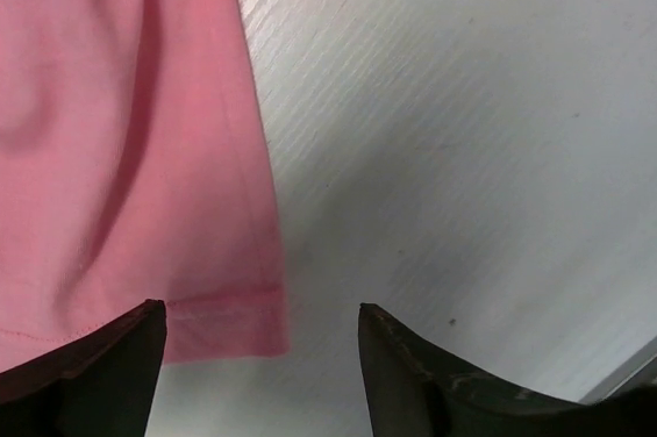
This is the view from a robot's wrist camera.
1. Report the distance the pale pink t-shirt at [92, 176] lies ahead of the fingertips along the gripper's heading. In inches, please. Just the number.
1.2
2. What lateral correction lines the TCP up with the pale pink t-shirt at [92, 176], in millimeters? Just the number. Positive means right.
-54
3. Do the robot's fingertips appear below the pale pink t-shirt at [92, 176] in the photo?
yes
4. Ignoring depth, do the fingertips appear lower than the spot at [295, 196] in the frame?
yes
